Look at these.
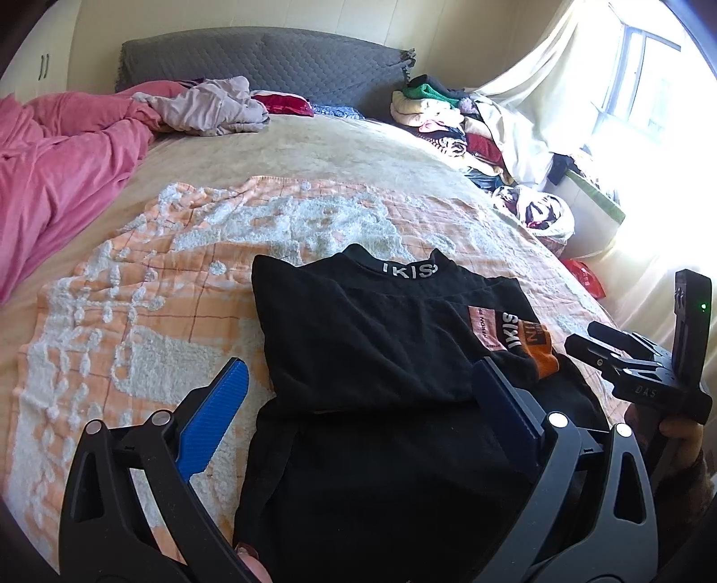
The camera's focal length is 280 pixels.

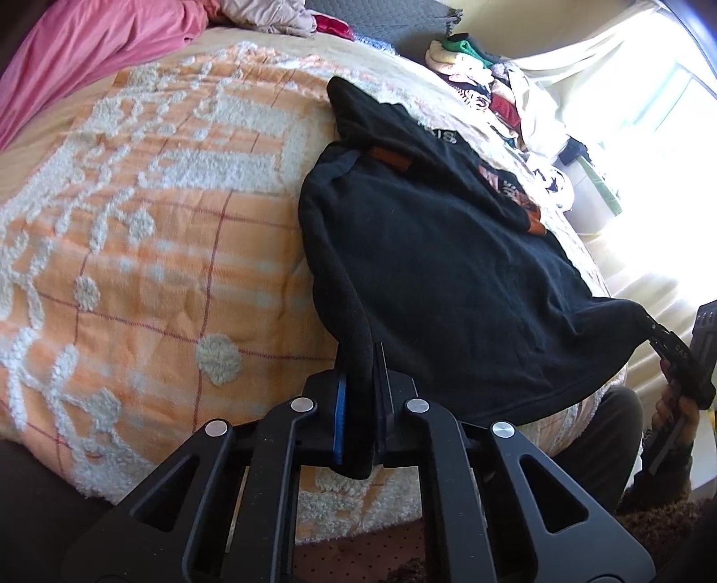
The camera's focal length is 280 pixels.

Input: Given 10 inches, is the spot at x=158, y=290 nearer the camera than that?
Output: Yep.
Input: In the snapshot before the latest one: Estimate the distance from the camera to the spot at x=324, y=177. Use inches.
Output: About 23.5 inches.
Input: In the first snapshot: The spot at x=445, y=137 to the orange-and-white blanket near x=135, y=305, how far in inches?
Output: About 66.1 inches.
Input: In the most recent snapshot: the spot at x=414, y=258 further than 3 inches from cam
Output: Yep.
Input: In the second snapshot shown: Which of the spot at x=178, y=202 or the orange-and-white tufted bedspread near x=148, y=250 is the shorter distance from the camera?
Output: The orange-and-white tufted bedspread near x=148, y=250.
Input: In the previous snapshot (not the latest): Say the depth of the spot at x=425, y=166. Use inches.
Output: About 35.0 inches.
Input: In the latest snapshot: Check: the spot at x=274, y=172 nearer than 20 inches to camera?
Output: Yep.
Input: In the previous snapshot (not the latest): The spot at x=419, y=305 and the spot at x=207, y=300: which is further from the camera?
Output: The spot at x=419, y=305.
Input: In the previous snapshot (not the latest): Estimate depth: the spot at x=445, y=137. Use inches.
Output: About 55.7 inches.
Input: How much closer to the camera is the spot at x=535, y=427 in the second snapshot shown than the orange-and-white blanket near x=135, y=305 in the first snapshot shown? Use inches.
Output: 1.7 inches.
